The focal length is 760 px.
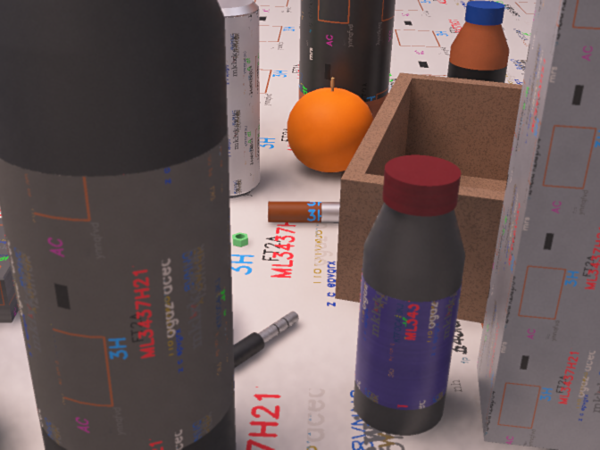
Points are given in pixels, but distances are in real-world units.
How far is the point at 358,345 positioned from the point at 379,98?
0.329 meters

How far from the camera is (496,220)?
386 mm

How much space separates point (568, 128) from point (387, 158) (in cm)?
22.9

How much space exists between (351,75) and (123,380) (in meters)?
0.401

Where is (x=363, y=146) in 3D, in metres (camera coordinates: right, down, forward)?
(0.037, -0.045, 0.439)

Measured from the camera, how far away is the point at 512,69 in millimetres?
847

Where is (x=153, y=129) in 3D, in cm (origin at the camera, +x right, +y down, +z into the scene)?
(-4.2, -2.7, 21.6)

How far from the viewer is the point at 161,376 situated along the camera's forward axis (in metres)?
0.256

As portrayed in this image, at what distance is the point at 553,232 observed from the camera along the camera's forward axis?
0.284m

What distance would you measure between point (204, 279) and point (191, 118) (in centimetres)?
5.7

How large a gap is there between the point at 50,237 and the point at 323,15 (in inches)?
15.90

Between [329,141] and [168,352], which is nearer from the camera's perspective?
[168,352]

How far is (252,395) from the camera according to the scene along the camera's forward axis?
361mm

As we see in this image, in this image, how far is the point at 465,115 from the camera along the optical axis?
0.560 m

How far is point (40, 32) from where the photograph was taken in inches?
7.89

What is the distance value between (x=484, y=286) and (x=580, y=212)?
0.132 metres

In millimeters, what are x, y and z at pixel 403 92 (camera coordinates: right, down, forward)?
(72, -92, 529)

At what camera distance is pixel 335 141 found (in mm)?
552

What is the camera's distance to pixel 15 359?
38.1 cm
